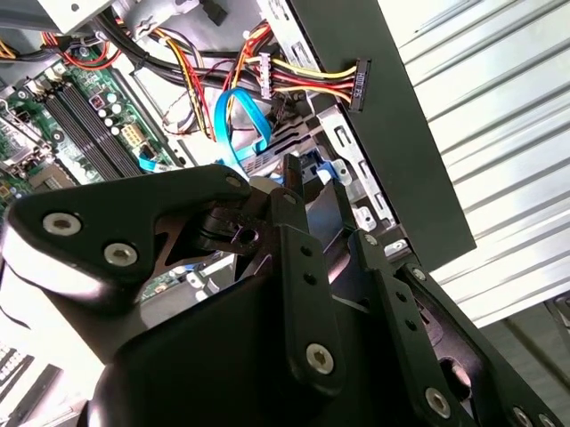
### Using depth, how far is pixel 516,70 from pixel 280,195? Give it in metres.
About 0.339 m.

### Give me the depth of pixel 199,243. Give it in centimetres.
About 10.8 cm.

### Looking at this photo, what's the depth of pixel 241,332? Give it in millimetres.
About 73 mm.

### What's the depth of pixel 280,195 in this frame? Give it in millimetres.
About 123 mm.

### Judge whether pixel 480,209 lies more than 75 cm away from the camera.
No.

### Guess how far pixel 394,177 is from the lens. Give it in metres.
About 0.195 m.

